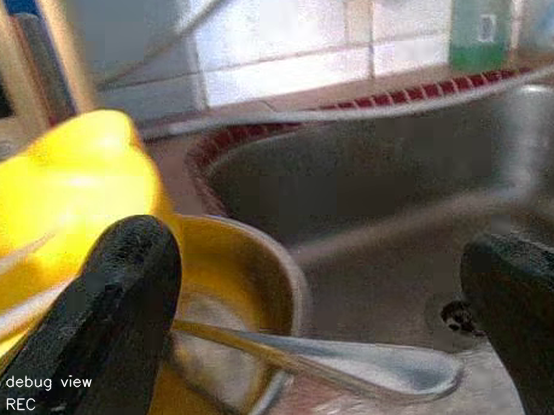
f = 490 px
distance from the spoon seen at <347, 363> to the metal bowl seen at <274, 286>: 0.064 metres.
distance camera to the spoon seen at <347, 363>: 0.128 metres.
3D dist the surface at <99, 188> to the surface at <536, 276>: 0.171 metres.
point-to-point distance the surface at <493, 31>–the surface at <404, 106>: 0.141 metres.
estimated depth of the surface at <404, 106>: 0.460 metres.
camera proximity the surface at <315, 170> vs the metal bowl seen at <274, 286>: The metal bowl seen at <274, 286>.
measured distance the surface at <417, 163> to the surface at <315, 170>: 0.111 metres.
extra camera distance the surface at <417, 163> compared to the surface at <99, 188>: 0.288 metres.
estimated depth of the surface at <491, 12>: 0.493 metres.
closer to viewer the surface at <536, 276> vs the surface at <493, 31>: The surface at <536, 276>.
